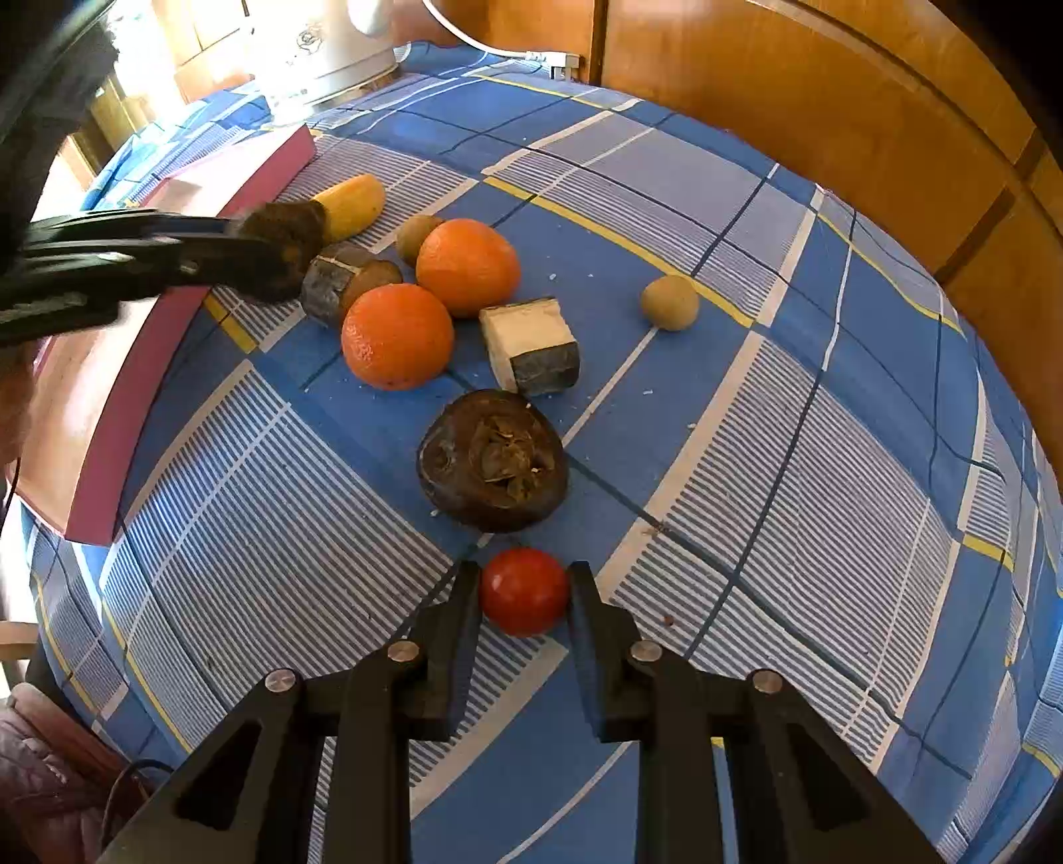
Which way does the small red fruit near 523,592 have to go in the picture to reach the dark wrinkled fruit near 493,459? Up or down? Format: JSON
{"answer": "up"}

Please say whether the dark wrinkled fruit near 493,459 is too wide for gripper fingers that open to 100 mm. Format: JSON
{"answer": false}

